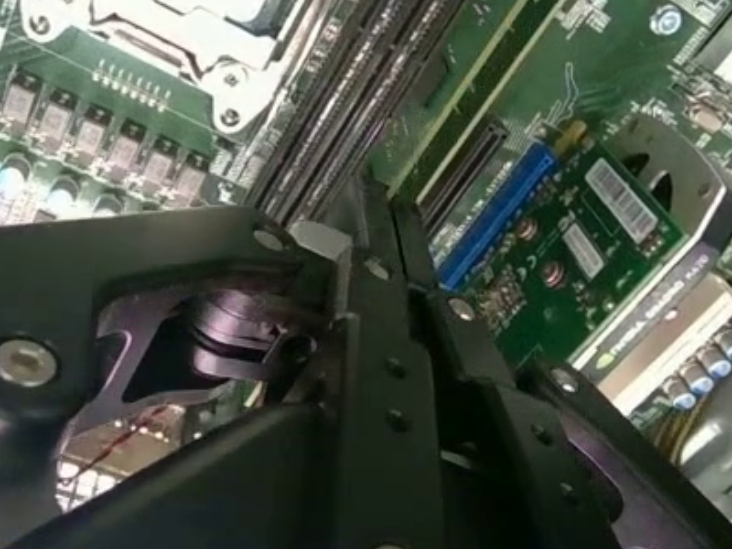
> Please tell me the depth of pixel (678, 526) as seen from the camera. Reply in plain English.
In camera coordinates, pixel (678, 526) has a depth of 0.104 meters.
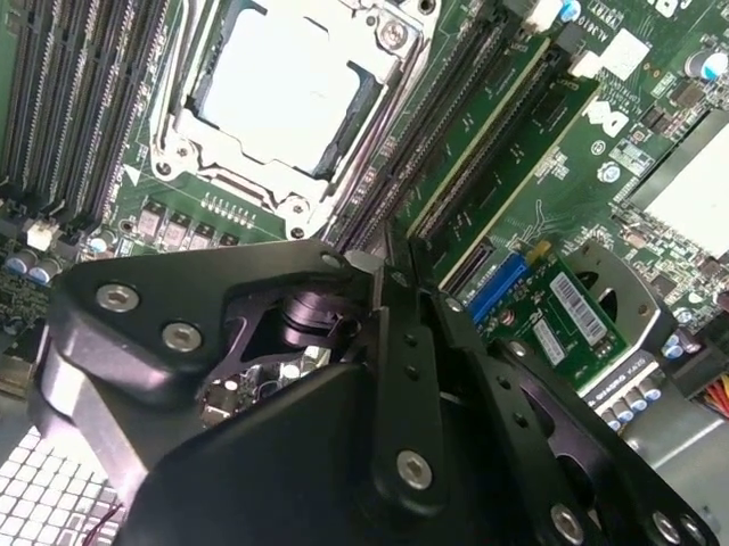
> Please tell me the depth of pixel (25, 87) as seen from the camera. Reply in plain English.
In camera coordinates, pixel (25, 87) has a depth of 0.153 meters.
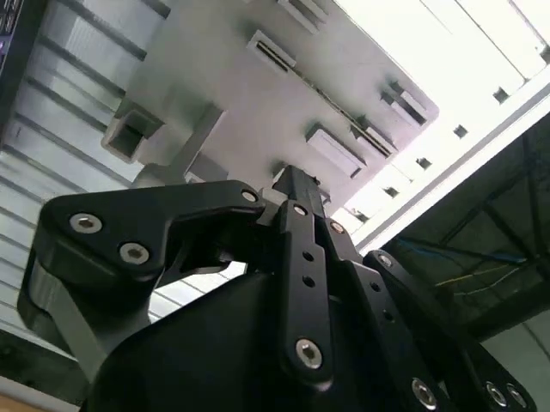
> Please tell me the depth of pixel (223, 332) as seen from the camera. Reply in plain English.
In camera coordinates, pixel (223, 332) has a depth of 0.070 meters.
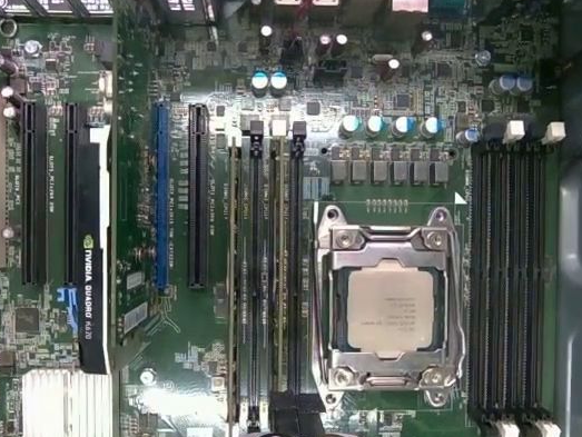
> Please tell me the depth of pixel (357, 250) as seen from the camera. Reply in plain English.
In camera coordinates, pixel (357, 250) has a depth of 0.223 meters.
